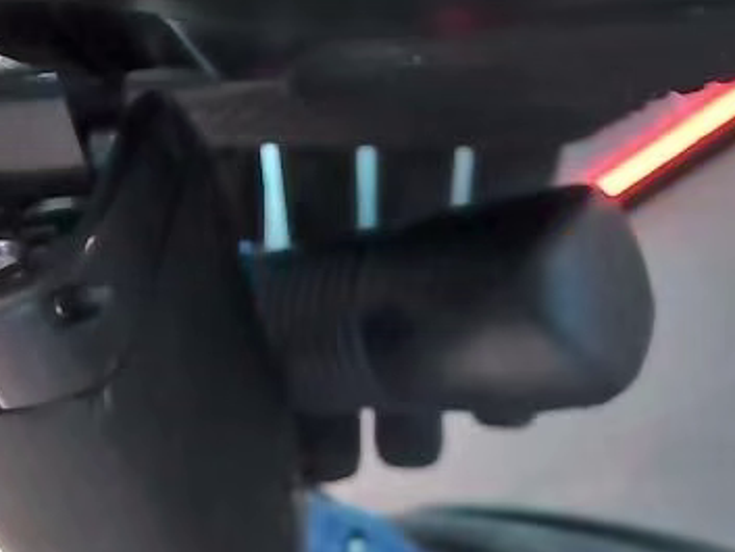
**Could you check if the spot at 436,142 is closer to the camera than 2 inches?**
Nope

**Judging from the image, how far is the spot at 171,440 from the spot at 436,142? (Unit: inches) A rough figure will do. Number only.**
2

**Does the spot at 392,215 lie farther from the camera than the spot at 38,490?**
Yep

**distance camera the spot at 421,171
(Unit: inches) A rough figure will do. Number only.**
4

